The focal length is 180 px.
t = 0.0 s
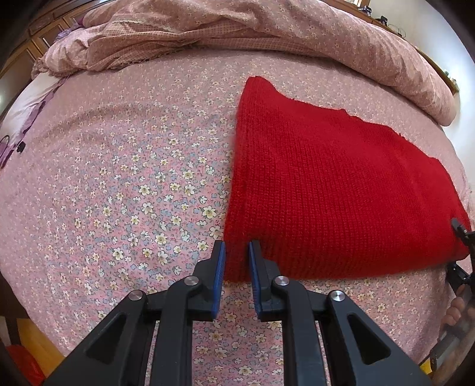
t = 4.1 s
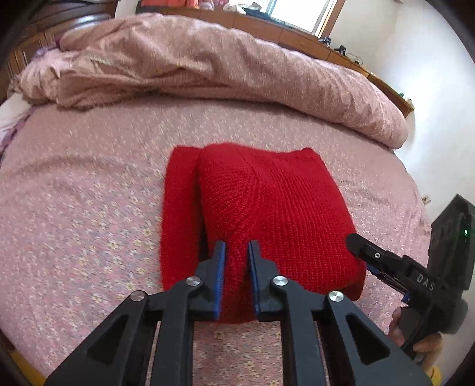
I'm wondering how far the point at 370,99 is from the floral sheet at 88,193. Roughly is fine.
32 inches.

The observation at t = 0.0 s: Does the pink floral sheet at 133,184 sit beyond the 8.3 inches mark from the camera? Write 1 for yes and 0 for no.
0

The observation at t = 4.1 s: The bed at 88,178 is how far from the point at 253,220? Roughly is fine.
10 inches.

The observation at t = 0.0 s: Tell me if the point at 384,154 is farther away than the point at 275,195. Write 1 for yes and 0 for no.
1

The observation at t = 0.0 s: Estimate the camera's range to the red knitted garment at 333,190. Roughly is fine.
6 inches.

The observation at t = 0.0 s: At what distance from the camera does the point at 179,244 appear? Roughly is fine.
6 inches.

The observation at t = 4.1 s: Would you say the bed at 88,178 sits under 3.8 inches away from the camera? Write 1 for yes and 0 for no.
0

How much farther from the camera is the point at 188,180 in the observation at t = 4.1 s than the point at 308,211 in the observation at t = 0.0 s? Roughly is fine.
4 inches.

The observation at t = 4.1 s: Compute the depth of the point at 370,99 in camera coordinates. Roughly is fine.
18 inches.

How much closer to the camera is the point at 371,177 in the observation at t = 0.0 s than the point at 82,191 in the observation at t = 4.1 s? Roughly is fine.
2 inches.

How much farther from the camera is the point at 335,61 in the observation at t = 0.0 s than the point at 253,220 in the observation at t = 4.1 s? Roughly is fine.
7 inches.

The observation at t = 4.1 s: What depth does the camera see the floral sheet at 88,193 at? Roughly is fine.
8 inches.

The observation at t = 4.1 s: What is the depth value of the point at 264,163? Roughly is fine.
8 inches.

